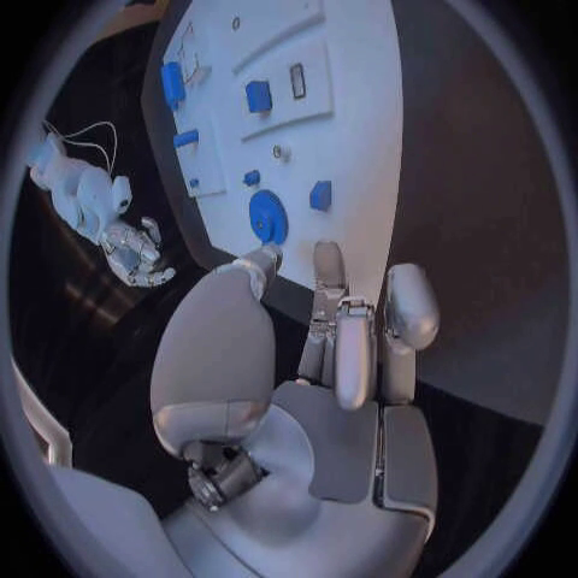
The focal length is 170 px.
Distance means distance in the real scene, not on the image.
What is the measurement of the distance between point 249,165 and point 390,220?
16.8 centimetres

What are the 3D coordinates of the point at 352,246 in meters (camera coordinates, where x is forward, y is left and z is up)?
(0.152, -0.060, 0.034)

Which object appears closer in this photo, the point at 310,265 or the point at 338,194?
the point at 338,194

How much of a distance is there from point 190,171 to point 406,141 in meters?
0.34

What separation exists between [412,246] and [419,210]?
0.087ft

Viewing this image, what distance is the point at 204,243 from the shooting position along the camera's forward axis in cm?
43.4

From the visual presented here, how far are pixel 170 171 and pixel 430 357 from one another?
0.67 m

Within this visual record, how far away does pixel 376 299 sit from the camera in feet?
0.54

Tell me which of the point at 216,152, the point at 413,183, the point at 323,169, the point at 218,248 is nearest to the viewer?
the point at 413,183

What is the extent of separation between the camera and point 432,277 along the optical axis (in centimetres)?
11.3

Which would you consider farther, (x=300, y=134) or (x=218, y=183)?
(x=218, y=183)

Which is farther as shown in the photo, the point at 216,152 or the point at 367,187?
the point at 216,152

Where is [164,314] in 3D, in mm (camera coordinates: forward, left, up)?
(869, 846, -136)

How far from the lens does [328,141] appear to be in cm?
11.3

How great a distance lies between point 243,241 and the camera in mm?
278

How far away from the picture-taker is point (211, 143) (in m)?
0.19

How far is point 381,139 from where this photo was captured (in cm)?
8.9

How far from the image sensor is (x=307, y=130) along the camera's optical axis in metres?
0.12

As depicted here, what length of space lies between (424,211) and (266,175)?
163 millimetres

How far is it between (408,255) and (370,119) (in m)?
0.10

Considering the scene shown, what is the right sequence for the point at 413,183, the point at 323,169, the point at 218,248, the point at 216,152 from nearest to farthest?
1. the point at 413,183
2. the point at 323,169
3. the point at 216,152
4. the point at 218,248

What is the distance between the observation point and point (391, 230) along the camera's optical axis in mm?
120

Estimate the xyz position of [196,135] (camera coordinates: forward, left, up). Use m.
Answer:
(0.179, 0.146, 0.189)
